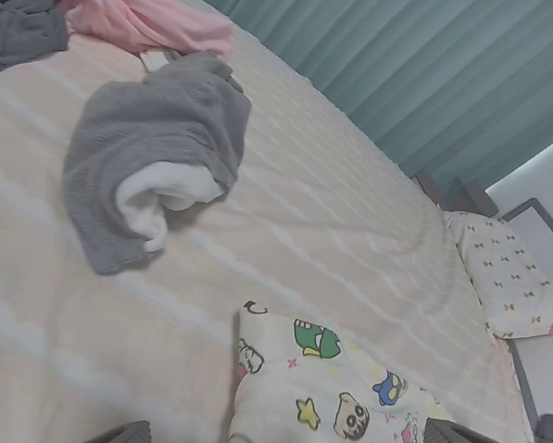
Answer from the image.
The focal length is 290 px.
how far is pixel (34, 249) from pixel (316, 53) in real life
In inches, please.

56.9 inches

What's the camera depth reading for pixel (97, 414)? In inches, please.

5.1 inches

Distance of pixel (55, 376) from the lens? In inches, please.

5.1 inches

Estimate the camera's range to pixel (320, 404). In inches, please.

6.7 inches

